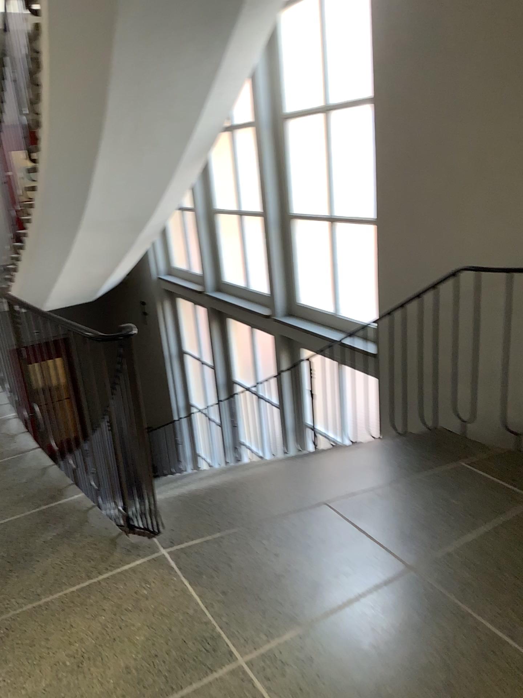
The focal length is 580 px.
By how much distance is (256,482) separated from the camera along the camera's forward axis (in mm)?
2832

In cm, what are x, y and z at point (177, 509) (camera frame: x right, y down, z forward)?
(-39, 74, 264)

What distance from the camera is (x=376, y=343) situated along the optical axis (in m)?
4.33

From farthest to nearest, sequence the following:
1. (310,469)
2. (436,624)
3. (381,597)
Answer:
(310,469), (381,597), (436,624)

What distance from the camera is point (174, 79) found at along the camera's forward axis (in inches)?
160

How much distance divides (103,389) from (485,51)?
8.37 ft

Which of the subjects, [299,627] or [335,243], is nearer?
[299,627]

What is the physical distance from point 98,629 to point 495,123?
296 centimetres

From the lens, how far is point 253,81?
4.52 metres

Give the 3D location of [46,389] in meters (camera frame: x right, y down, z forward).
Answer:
(-1.14, 0.23, 3.06)

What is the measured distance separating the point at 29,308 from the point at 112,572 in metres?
1.38

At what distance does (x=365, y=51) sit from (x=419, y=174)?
1.08 m

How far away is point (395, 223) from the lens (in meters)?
3.85

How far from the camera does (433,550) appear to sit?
2.24 meters

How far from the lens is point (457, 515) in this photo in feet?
8.00

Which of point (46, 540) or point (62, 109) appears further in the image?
point (62, 109)

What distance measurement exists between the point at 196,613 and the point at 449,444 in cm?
165

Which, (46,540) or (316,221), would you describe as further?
(316,221)

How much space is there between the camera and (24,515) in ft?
8.96

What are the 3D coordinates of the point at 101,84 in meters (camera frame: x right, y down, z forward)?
(-1.10, -1.78, 3.94)

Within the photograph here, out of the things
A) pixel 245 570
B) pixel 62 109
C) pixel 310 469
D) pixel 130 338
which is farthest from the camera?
pixel 62 109

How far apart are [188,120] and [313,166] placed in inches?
42.7

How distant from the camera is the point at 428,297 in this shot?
12.3ft
